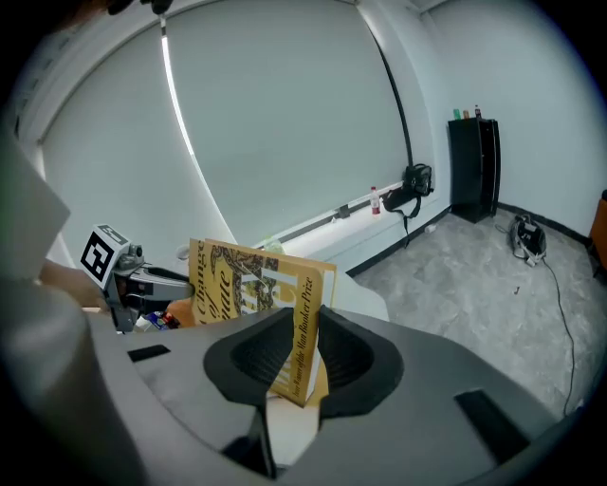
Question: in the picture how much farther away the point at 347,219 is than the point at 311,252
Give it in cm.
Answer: The point at 347,219 is 22.6 centimetres farther back.

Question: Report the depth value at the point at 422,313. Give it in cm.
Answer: That's 62.5 centimetres.

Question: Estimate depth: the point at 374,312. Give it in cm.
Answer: That's 54.5 centimetres.

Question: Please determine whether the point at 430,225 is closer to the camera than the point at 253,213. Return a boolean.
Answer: False

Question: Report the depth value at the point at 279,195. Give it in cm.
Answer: 88.6 centimetres or so.

